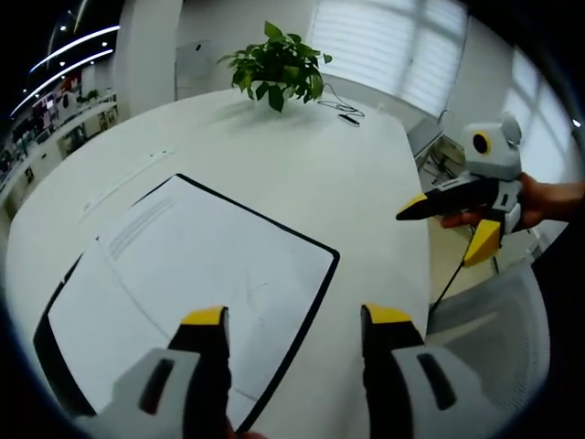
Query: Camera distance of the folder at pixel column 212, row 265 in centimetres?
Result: Estimated at 19.6 cm.
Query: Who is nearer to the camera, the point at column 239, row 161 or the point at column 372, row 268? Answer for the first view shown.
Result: The point at column 372, row 268, by the look of it.
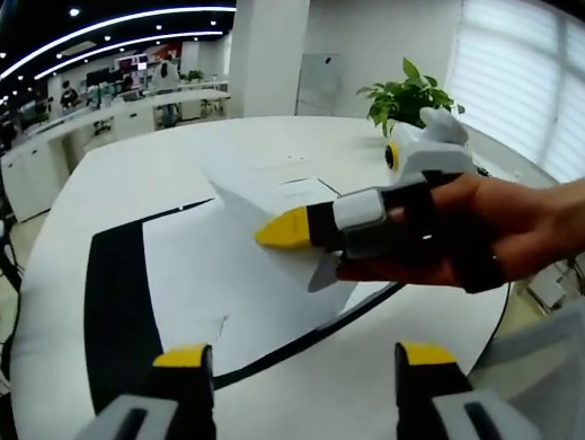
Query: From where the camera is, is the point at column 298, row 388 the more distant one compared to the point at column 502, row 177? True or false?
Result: False.
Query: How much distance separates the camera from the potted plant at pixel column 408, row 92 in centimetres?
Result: It's roughly 72.2 cm from the lens.
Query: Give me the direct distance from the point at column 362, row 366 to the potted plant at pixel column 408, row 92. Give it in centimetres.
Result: It's about 89.7 cm.
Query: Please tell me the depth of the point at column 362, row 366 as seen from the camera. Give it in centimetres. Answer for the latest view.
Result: Around 20.3 cm.
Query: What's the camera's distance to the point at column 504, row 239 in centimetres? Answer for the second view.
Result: Roughly 11.2 cm.
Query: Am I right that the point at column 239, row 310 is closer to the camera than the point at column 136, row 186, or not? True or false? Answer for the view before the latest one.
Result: True.
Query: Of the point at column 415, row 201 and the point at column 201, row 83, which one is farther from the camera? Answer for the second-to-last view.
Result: The point at column 201, row 83 is deeper.
